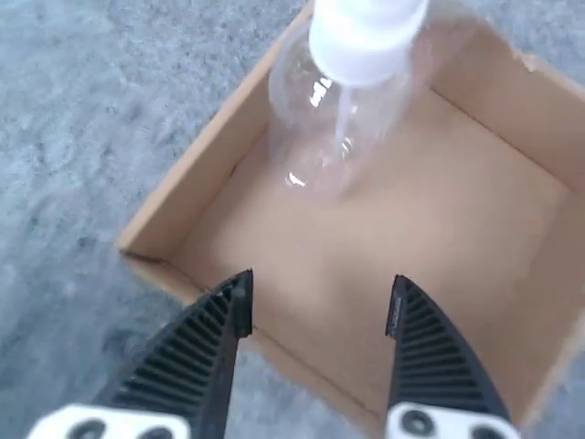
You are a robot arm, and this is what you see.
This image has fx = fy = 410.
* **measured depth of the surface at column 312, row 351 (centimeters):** 20.0
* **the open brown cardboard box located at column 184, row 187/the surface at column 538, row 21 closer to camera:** open brown cardboard box located at column 184, row 187
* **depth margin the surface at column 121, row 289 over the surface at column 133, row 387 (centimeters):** 11.1
